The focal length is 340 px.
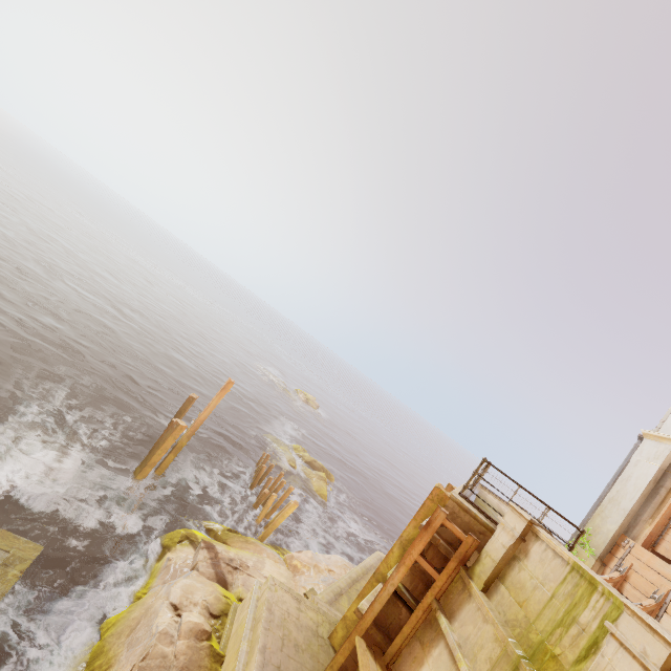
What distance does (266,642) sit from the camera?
7387mm

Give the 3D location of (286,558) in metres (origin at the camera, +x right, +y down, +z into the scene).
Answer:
(-1.99, 9.12, 13.73)

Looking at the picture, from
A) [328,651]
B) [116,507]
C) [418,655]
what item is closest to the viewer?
[418,655]

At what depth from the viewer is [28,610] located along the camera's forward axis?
848cm

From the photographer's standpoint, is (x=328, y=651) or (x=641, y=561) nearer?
(x=328, y=651)

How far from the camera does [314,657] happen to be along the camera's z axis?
783cm

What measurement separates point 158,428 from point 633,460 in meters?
21.9

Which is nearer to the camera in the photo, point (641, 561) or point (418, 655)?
point (418, 655)

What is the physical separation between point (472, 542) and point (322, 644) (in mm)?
5066

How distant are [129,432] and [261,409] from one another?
62.9 feet

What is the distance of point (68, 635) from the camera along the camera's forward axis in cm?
855

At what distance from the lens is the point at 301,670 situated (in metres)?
7.34

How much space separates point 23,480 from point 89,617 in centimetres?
477

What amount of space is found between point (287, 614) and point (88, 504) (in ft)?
28.7

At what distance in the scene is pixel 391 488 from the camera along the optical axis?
4284 cm

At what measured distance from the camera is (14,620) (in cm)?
815

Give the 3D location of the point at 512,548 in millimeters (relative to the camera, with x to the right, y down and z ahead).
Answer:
(3114, 3761, 5914)

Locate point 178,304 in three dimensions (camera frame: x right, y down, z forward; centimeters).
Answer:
(-2775, -548, 5941)

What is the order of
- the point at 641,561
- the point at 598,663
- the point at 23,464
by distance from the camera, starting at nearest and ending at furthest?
the point at 598,663, the point at 641,561, the point at 23,464

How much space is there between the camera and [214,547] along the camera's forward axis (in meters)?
11.3

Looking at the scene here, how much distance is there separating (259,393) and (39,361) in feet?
82.4

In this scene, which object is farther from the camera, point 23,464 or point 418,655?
point 23,464

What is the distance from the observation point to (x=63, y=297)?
28062 millimetres
